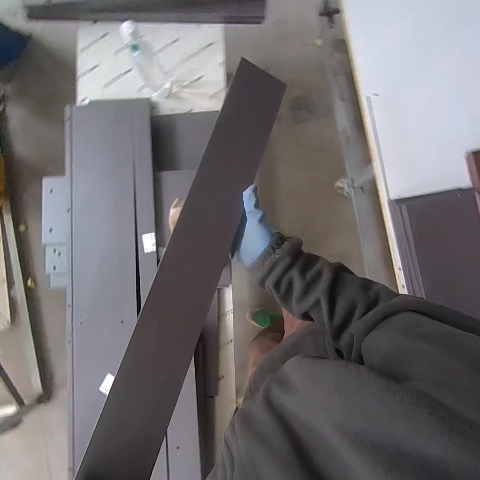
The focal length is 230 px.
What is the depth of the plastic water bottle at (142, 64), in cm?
77.2
